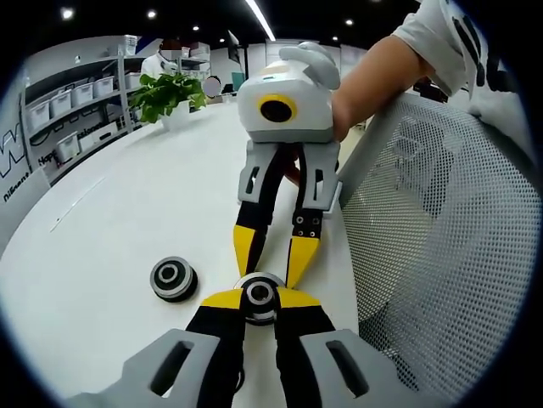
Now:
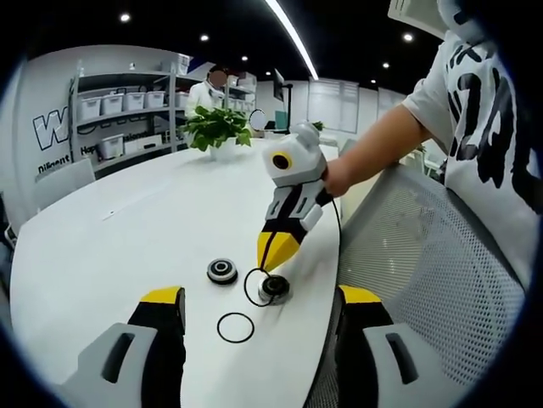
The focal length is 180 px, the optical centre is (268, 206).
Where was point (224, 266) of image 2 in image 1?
[173, 271]
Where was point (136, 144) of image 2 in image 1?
[91, 137]
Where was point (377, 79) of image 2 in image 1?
[340, 36]
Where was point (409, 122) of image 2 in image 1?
[406, 53]
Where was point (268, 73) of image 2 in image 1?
[222, 40]
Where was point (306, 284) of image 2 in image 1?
[310, 275]
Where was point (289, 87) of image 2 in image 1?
[245, 48]
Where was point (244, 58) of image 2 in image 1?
[196, 28]
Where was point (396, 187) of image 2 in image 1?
[407, 121]
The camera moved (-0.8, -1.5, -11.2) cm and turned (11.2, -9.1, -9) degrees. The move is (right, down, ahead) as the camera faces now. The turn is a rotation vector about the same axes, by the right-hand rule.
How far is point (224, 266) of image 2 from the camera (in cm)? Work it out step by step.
Match in image 1: (173, 271)
Lens distortion: too large to triangulate
Depth by eye ≈ 24.5 cm
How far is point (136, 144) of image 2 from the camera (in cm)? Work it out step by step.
Match in image 1: (91, 137)
Lens distortion: too large to triangulate
Depth by eye ≈ 185.4 cm
